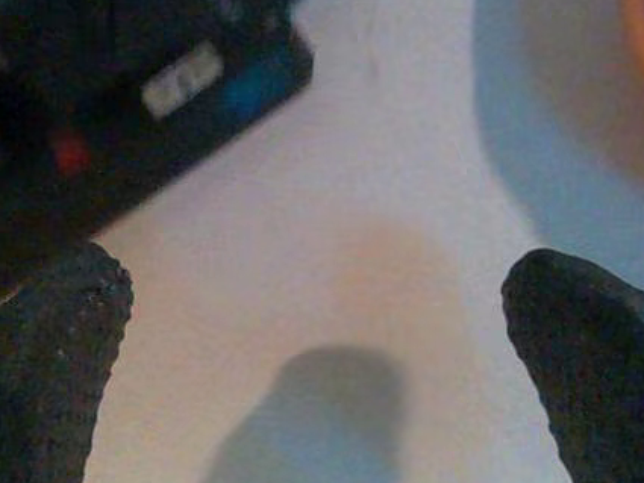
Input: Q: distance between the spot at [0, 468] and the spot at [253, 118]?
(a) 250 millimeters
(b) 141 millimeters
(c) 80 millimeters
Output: (b) 141 millimeters
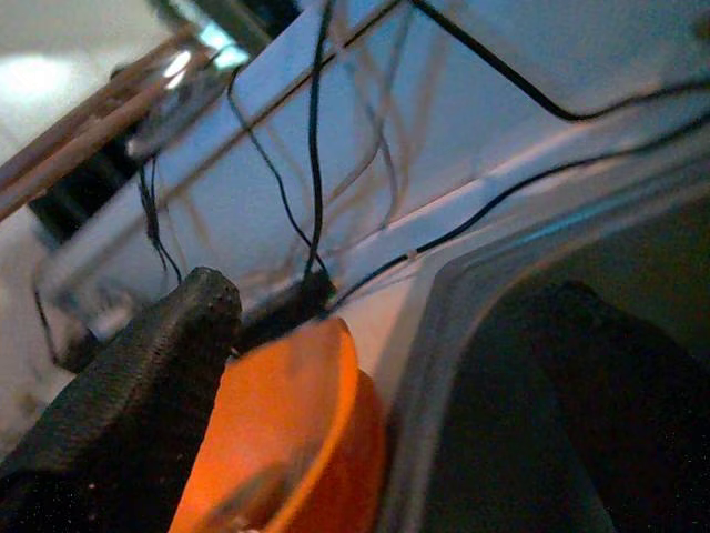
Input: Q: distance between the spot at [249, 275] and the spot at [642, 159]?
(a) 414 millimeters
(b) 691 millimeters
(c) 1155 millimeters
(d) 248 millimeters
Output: (a) 414 millimeters
